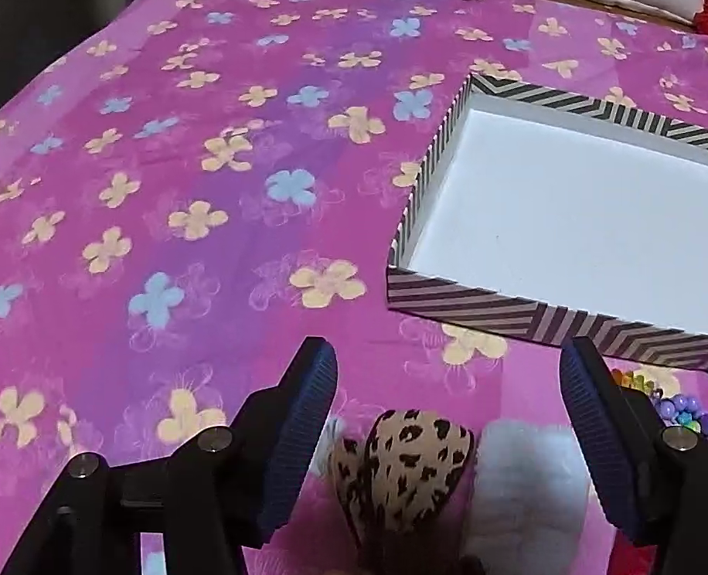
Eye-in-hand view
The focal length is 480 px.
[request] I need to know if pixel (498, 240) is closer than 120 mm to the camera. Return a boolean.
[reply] false
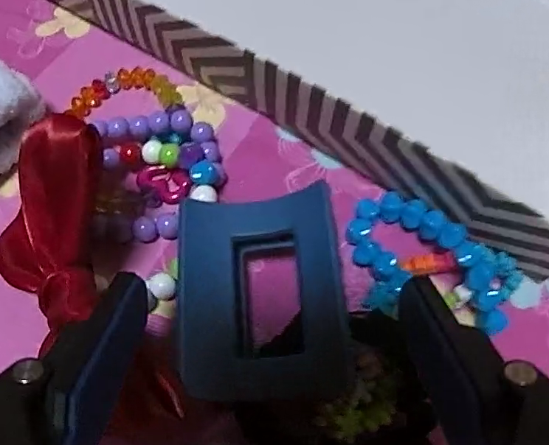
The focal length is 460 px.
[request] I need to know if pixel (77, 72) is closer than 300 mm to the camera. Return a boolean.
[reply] true
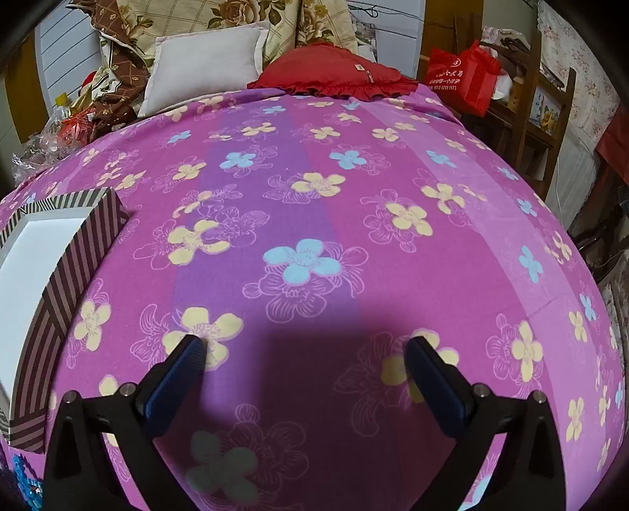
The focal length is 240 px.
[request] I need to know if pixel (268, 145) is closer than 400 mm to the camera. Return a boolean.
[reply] true
